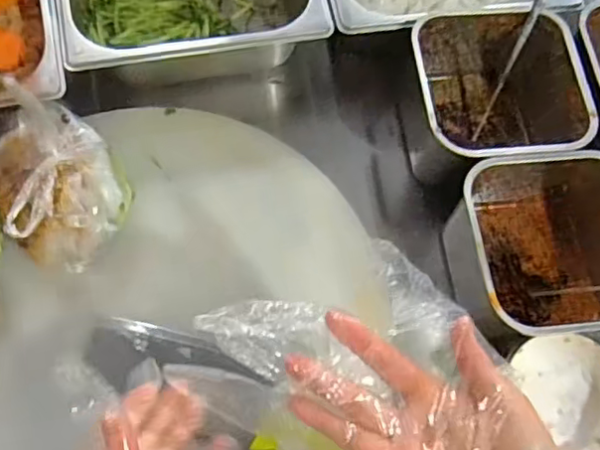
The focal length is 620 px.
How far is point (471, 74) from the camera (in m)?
0.569
